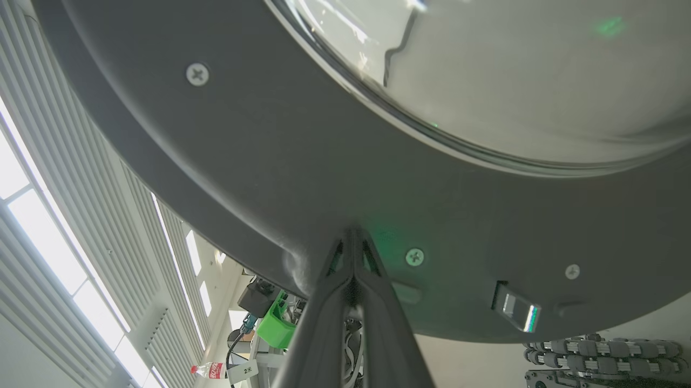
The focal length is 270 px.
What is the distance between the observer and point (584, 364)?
315 mm

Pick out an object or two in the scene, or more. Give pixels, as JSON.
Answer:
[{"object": "screw", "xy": [415, 256]}]
